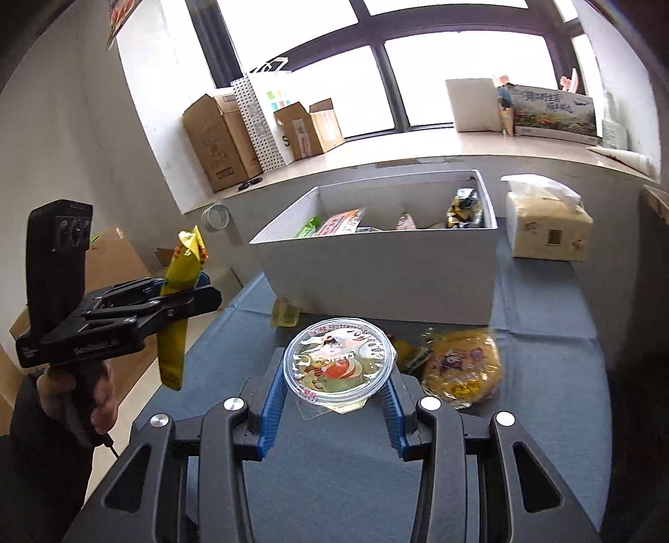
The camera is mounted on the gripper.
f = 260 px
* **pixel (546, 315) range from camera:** 22.0 centimetres
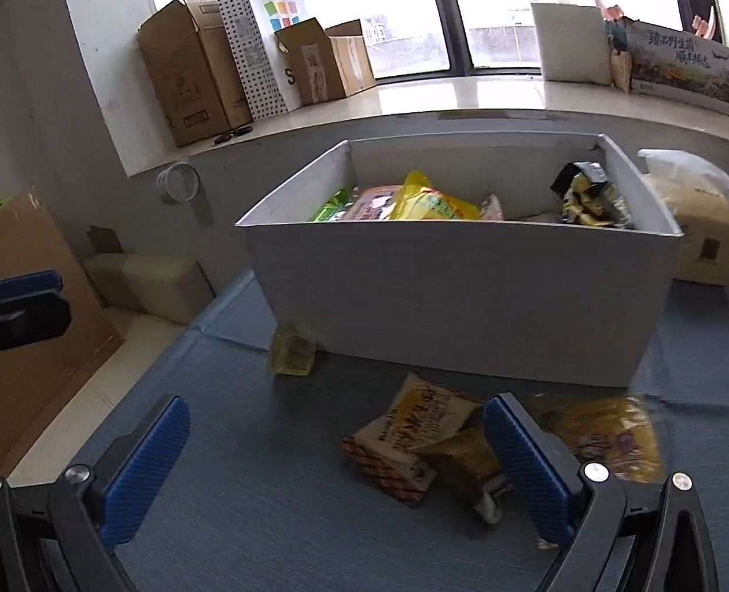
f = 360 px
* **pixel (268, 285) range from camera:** 26.3 centimetres
